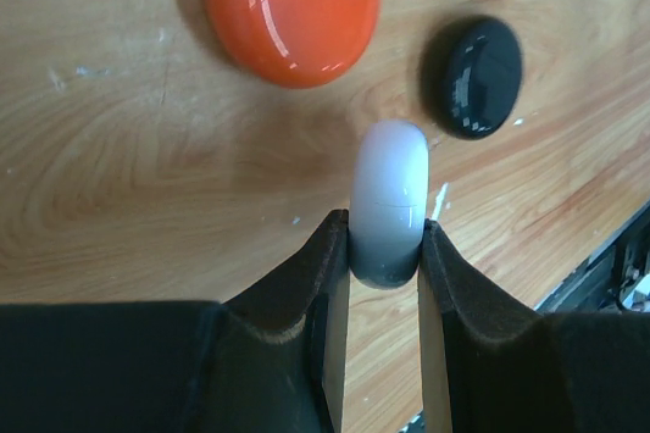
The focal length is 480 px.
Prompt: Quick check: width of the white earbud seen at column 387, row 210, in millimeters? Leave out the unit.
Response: 19

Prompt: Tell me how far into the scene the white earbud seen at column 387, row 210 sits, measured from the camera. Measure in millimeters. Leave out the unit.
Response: 115

